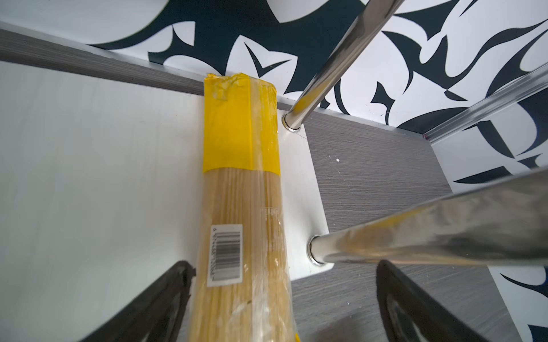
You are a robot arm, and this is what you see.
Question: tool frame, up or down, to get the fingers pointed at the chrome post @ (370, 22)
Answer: up

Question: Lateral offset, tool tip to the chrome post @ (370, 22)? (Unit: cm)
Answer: right 7.6

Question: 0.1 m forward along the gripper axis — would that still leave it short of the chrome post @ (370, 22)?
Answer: yes

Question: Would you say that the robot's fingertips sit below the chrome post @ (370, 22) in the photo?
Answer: yes

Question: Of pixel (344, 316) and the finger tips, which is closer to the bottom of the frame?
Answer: pixel (344, 316)

